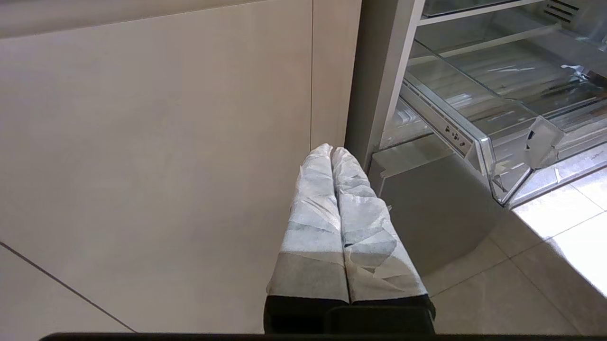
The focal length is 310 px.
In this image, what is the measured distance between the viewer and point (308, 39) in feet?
1.262

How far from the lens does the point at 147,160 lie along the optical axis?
40.9 cm

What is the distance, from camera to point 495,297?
1.148 metres

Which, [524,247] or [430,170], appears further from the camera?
[524,247]

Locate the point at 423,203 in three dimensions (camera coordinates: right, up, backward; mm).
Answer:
(258, -67, -664)

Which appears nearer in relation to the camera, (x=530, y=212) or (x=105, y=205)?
(x=105, y=205)

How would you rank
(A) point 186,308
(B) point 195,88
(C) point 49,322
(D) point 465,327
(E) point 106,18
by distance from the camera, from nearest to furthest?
(E) point 106,18 → (B) point 195,88 → (C) point 49,322 → (A) point 186,308 → (D) point 465,327

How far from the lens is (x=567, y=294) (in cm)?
115.9

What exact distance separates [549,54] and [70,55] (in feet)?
2.850

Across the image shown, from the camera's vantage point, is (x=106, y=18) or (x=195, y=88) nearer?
(x=106, y=18)

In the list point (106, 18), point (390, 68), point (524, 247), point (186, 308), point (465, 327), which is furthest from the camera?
point (524, 247)

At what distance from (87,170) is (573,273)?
1611mm

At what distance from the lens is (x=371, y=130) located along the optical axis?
534mm

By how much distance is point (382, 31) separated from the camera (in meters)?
0.418

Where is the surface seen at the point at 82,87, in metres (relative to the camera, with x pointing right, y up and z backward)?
(-0.219, 0.084, -0.317)

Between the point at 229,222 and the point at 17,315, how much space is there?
1.184 feet

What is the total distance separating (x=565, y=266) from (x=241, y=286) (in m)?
1.278

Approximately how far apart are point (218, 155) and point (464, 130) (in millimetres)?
355

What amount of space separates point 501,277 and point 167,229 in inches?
49.13

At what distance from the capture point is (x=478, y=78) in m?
0.612

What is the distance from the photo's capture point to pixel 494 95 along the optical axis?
0.620 meters

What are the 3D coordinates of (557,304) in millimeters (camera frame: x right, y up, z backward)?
(935, -487, -1134)

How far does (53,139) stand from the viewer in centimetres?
34.0
